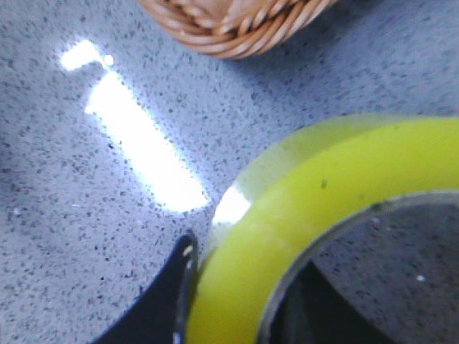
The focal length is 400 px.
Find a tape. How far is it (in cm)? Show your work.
Pixel: (339, 167)
Opposite edges: (194, 302), (450, 118)
Size in the image = √((450 − 194)² + (302 − 118)²) = 315 px
True size ≈ 5.9 cm
Depth = focal length × true size / size in the image = 400 × 5.9 / 315 = 7.5 cm
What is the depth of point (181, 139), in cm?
20.7
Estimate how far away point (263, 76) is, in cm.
20.5
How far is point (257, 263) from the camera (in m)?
0.076
